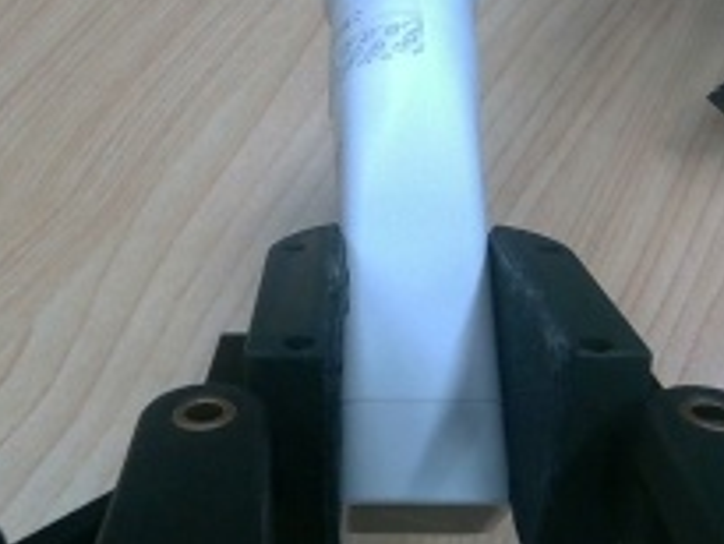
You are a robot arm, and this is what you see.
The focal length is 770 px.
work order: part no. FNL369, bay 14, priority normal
[request] Quick one: depth of the point at (287, 97) (m)? Use a full sentence.
[reply] The distance between the lens and the point at (287, 97) is 0.190 meters.
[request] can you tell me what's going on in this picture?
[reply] a gripper with two dark fingers has a long, pale object between them, with some faint printed markings near its far end. underneath is a light surface with a wood grain pattern, and a bit of something dark pokes in at the right edge.
[request] Compute the norm of the vector from the white plastic tube seen at (407, 199) to the point at (287, 97). Answer in m. Use a full sentence.
[reply] The real-world distance between the white plastic tube seen at (407, 199) and the point at (287, 97) is approximately 0.104 meters.
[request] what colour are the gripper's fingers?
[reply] the gripper's fingers are black.
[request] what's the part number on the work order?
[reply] the part number is FNL369.
[request] Give me the range from the camera to the point at (570, 150). Answer in m. Use a full sentence.
[reply] The point at (570, 150) lies at roughly 0.176 meters from the camera.
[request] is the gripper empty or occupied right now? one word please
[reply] occupied
